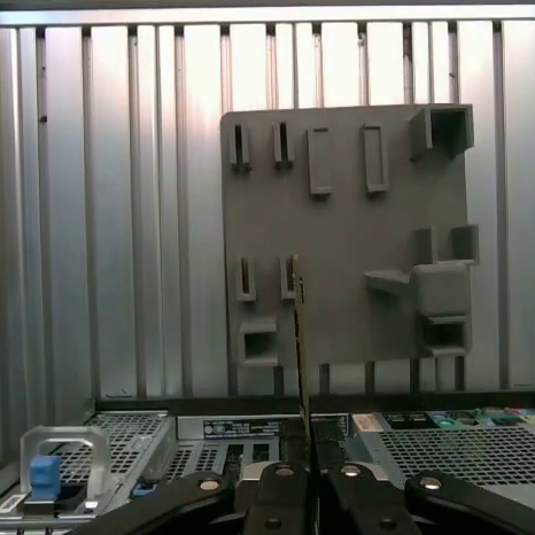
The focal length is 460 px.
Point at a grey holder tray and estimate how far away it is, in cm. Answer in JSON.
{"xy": [348, 190], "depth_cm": 38.5}
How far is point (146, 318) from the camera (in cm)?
39.0
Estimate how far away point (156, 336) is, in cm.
39.1
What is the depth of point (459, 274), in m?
0.25
